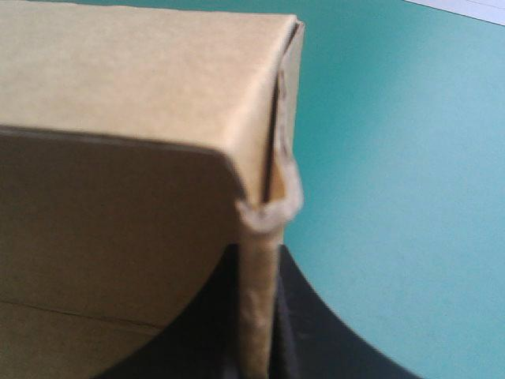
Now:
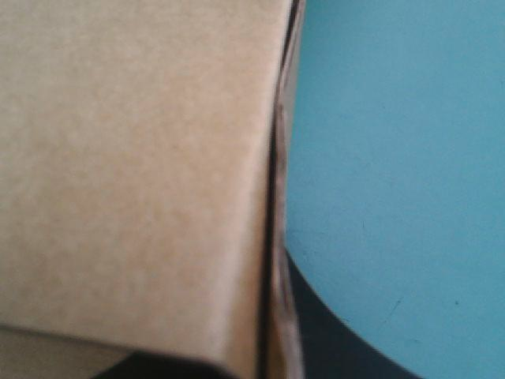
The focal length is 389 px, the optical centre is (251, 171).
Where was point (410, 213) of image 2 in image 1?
out of view
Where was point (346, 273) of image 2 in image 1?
out of view
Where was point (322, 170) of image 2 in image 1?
[442, 302]
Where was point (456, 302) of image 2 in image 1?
out of view
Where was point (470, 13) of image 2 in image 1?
out of view
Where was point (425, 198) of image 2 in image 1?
out of view
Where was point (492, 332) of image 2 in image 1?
out of view
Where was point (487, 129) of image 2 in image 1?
out of view
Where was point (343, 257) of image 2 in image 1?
out of view
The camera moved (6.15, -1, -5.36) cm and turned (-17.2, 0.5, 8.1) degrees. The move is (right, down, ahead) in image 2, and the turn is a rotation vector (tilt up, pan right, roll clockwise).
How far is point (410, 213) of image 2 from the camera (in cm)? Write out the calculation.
Match in image 1: out of view, so can't triangulate
Estimated depth ≈ 28.3 cm
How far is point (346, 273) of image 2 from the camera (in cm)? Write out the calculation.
Match in image 1: out of view, so can't triangulate
Estimated depth ≈ 27.4 cm
